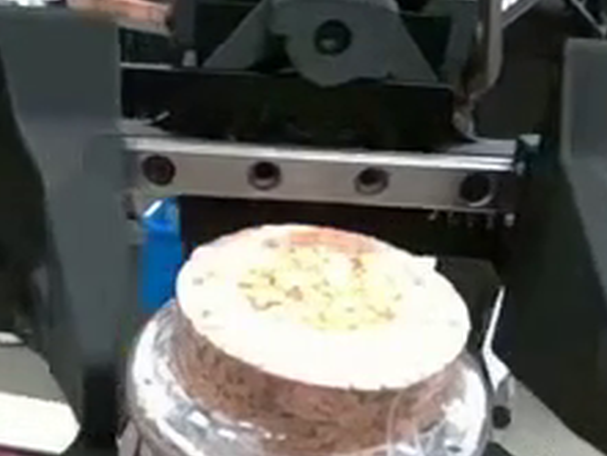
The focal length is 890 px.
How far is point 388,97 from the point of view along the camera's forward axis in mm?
175

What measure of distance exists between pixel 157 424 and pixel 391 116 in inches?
4.00

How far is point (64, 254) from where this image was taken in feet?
0.374

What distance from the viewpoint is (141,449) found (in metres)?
0.092

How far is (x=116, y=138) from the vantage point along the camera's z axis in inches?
5.42

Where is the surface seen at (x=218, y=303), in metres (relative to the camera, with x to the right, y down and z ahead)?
(-0.009, 0.008, 0.092)

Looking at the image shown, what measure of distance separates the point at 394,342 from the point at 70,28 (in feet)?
0.277

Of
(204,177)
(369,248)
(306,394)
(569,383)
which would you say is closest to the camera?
(306,394)

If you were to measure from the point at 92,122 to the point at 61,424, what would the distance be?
2.128ft

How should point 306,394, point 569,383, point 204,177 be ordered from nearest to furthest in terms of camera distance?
point 306,394
point 569,383
point 204,177

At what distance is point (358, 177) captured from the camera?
6.79 inches

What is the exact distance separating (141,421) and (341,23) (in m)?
0.104

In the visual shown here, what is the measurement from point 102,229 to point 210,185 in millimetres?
51

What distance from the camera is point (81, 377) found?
10.0cm

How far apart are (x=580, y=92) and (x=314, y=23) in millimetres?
49

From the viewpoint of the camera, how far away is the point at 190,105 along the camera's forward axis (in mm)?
171

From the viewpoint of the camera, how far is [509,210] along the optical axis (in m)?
0.177

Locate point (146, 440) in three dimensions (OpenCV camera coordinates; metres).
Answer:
(-0.016, 0.022, 0.089)

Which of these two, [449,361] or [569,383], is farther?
[569,383]

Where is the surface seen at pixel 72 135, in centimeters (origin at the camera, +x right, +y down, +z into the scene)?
(-3.6, -1.4, 13.7)

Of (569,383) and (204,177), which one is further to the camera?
(204,177)

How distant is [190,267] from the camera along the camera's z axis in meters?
0.097
